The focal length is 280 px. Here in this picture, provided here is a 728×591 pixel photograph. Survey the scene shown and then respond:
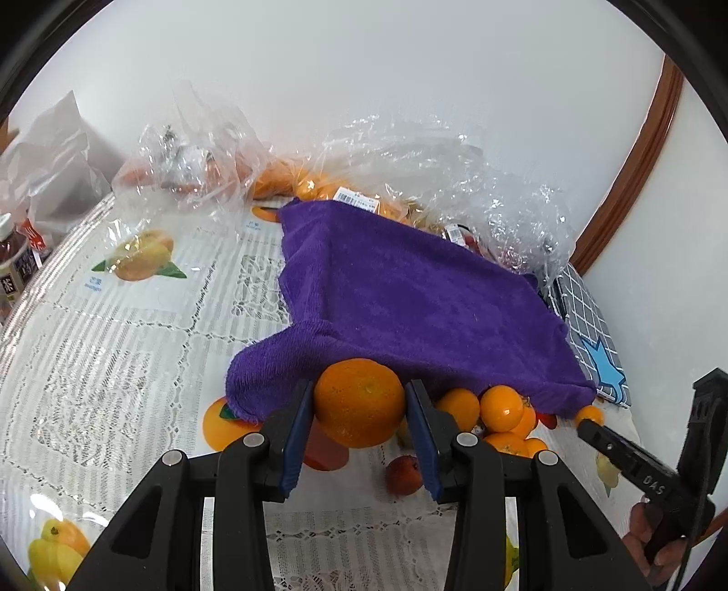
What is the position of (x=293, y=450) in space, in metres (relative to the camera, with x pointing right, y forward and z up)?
(-0.020, 0.075, -0.041)

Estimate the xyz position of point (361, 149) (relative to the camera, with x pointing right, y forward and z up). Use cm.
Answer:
(0.2, 35.4, 23.6)

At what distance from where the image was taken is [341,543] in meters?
0.107

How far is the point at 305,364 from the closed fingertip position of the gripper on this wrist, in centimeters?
3.2

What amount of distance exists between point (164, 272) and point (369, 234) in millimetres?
216

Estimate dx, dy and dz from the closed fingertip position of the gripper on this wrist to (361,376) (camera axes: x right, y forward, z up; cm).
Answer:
(0.1, -1.9, 0.9)

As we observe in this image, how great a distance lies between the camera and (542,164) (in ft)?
1.404

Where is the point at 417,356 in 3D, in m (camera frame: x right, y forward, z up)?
(0.045, 0.219, -0.034)

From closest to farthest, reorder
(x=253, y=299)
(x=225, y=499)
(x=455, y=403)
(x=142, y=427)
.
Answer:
(x=225, y=499) → (x=142, y=427) → (x=455, y=403) → (x=253, y=299)

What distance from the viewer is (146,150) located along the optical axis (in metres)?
0.175

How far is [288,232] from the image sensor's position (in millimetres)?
271

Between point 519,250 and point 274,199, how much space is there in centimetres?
39.0

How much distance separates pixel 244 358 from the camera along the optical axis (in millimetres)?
138

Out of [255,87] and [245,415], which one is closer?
[245,415]

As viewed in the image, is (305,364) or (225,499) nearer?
(225,499)

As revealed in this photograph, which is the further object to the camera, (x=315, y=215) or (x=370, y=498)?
(x=315, y=215)

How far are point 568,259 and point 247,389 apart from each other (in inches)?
19.67

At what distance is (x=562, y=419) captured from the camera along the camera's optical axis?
0.243 meters

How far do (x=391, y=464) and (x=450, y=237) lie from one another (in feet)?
1.070

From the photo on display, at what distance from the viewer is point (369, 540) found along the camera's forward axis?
0.367ft

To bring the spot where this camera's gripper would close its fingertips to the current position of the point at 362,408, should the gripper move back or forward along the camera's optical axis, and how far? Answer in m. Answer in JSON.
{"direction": "back", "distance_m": 0.027}

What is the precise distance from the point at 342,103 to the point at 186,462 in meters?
0.442

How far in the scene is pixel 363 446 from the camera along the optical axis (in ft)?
0.364

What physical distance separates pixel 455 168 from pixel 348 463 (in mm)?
432

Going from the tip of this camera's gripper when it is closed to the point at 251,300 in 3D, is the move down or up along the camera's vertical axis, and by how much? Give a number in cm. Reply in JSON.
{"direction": "up", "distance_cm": 4.5}

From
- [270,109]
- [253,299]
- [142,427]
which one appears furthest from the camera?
[270,109]

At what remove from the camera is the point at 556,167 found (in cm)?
43.2
